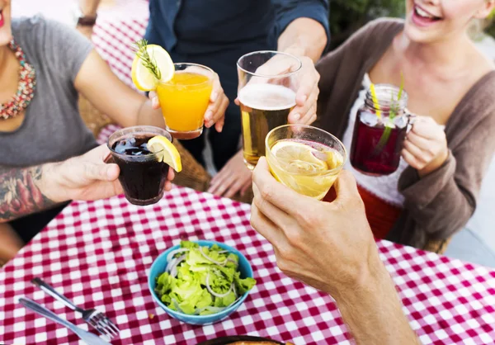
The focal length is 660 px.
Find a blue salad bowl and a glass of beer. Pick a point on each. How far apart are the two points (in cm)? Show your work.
Blue salad bowl: at (198, 319), depth ≈ 80.9 cm
Glass of beer: at (265, 97), depth ≈ 90.1 cm
Gap across the image ≈ 29.5 cm
Depth gap = 90.1 - 80.9 = 9.2 cm
Straight-line distance = sqrt(gap across the image^2 + depth gap^2) = sqrt(29.5^2 + 9.2^2) = 30.9 cm
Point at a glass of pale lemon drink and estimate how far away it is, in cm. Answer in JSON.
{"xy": [304, 158], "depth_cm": 76.6}
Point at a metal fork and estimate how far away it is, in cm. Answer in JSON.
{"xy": [87, 314], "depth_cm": 83.4}
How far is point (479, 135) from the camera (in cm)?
110.9
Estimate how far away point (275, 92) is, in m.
0.908
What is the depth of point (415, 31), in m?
1.122
